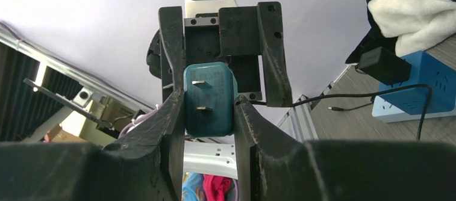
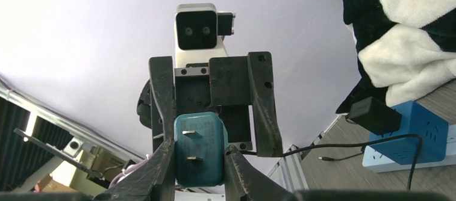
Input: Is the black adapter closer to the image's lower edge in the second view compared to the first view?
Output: yes
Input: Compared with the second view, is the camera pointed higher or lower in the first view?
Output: lower
